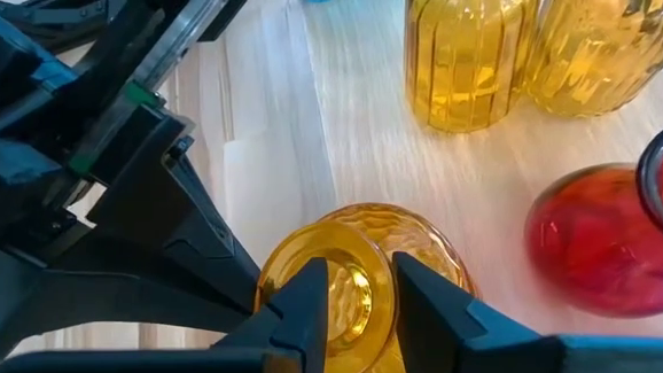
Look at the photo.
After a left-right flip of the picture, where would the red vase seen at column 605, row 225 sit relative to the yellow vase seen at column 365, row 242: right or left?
left
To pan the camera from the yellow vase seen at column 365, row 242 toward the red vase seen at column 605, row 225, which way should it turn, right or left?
right
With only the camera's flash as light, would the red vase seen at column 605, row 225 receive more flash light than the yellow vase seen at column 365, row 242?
no
